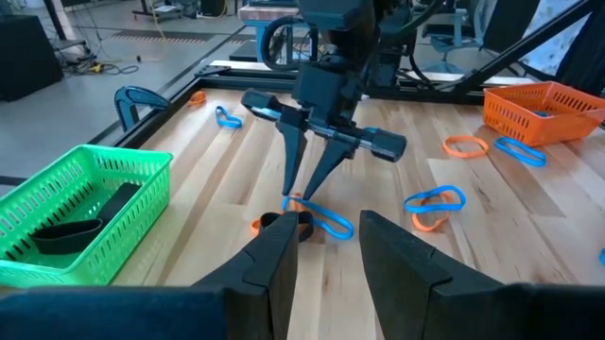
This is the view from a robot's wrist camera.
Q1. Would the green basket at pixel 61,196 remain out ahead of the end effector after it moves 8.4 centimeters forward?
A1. Yes

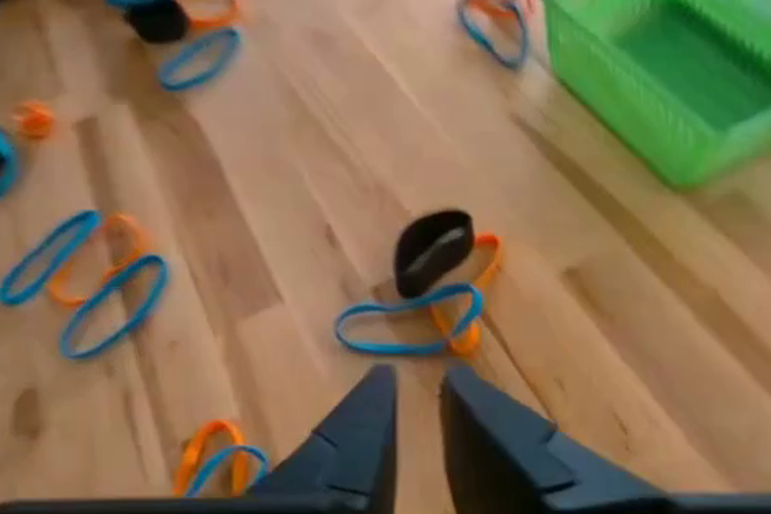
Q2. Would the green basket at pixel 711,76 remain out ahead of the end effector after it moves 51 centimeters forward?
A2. No

